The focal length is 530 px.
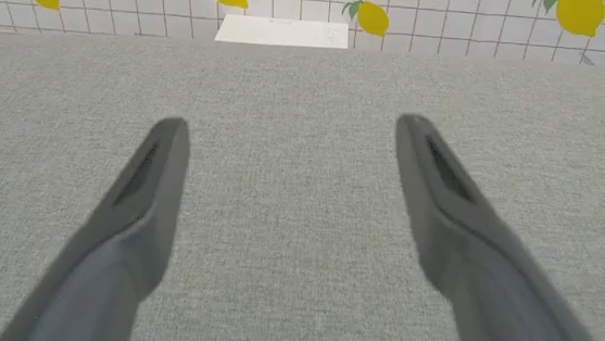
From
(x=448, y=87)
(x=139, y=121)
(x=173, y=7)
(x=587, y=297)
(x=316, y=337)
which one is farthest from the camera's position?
(x=173, y=7)

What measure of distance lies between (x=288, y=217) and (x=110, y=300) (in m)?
0.185

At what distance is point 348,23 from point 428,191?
851mm

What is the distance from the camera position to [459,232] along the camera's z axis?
8.4cm

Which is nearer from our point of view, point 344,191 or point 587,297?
point 587,297

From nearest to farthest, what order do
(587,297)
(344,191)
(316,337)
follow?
1. (316,337)
2. (587,297)
3. (344,191)

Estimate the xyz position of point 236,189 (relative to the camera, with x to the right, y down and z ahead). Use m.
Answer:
(-0.034, 0.009, 0.271)

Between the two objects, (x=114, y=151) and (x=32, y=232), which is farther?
(x=114, y=151)

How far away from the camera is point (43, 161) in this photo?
11.15 inches

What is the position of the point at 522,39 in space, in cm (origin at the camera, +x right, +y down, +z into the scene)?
(37.4, -22.4, 89.8)

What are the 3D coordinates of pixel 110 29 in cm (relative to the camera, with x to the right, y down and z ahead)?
(-35.6, -25.9, 93.2)

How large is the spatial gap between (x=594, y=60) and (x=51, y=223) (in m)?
0.916

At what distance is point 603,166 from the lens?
30.0 cm

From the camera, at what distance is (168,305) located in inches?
8.66

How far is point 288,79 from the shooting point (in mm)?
357

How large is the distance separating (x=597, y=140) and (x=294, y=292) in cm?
21.1

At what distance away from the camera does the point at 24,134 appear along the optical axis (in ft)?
0.989

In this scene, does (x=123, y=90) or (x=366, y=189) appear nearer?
(x=366, y=189)

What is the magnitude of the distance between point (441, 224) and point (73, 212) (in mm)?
215

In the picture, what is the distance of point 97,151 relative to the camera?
0.948 feet

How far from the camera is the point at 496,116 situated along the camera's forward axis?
335mm

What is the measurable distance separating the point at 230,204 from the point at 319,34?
2.161 feet

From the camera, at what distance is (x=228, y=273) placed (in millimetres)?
233
